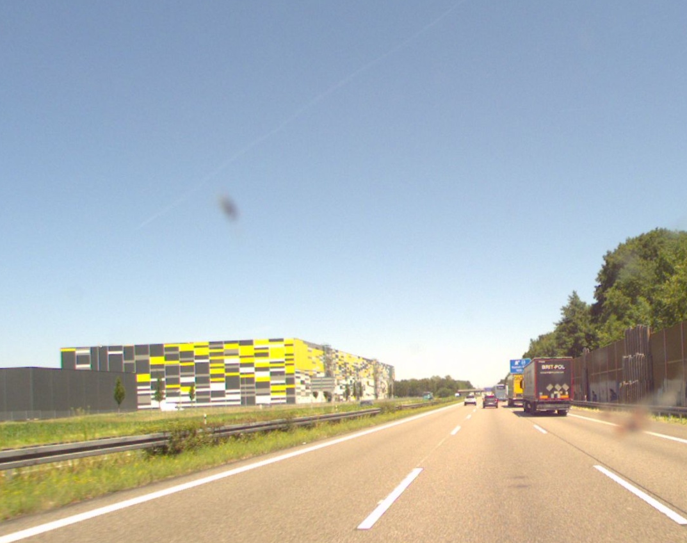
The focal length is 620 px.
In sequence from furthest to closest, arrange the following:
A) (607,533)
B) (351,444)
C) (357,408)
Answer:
(357,408) → (351,444) → (607,533)

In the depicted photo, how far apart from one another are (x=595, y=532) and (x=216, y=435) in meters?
13.6

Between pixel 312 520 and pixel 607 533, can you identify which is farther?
pixel 312 520

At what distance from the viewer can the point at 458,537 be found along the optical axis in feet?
20.2

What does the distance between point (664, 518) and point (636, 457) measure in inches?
290

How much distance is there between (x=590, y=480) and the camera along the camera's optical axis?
9786 mm

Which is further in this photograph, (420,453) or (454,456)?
(420,453)

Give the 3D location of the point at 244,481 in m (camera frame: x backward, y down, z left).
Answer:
(-11.84, 3.89, 1.80)

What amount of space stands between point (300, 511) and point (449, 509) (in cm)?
202

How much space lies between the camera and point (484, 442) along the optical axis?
62.9 ft

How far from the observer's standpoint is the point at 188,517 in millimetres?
8355

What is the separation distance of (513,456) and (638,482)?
5.35 m

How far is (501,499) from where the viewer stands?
8367 millimetres

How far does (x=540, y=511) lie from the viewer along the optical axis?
7.24 meters

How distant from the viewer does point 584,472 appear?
10.7m

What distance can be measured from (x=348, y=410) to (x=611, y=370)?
28717mm

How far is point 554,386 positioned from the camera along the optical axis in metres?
38.1

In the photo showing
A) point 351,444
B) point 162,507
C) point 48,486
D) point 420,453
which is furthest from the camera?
point 351,444

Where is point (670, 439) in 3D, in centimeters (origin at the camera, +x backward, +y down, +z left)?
(-1752, 508, -1028)

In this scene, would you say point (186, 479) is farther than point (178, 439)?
No

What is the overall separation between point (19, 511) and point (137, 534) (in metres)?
2.95

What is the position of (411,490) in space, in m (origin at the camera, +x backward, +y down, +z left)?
(-9.66, 3.47, -1.09)

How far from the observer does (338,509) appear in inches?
330
